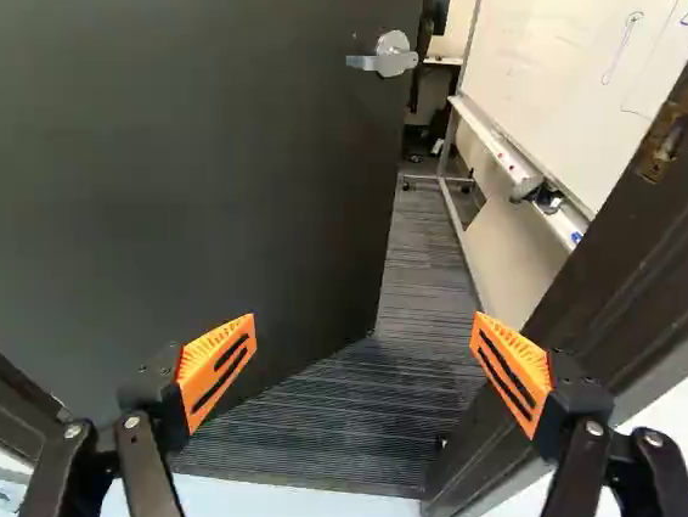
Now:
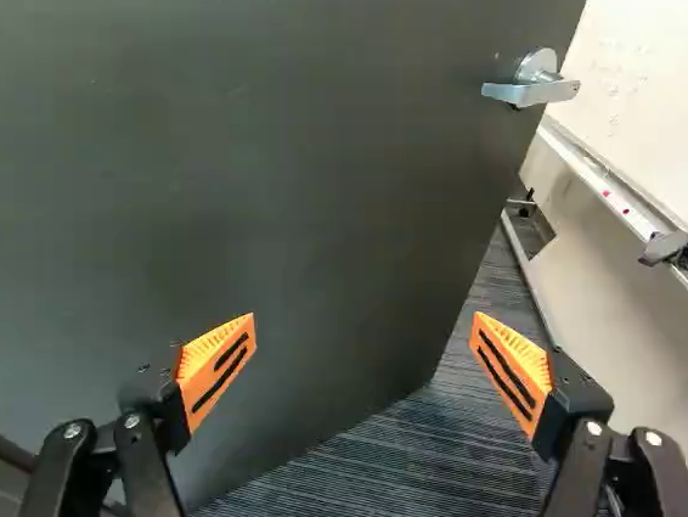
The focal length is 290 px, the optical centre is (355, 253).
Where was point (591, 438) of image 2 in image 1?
on the gripper
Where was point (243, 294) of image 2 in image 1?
[176, 221]
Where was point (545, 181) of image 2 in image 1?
[481, 161]
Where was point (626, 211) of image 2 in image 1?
[511, 167]
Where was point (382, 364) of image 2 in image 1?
[318, 304]
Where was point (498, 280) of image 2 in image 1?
[438, 246]
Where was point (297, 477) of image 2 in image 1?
[254, 412]
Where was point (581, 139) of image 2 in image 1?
[490, 115]
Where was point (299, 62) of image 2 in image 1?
[193, 38]
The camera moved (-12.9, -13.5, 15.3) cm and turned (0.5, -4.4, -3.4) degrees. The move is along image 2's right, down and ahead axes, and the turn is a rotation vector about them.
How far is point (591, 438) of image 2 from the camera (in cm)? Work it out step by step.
Match in image 1: it moves with the camera, so can't triangulate
Depth ≈ 9.8 cm
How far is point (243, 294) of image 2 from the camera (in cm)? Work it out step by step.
Match in image 1: (176, 221)
Lens distortion: small
Without the rotation = (176, 221) rotated by (-0.5, 4.4, 3.4) degrees = (208, 215)
Parallax in y = 215 - 294 = -79 px
Pixels from centre = 215 - 253 = -38 px
Depth = (focal length · move down - pixels from centre · move ahead) / parallax = (290 · (-13.5) - (-38) · 15.3) / (-79) = (-3915 - (-581.4)) / (-79) = -3333.6 / (-79) = 42.2 cm
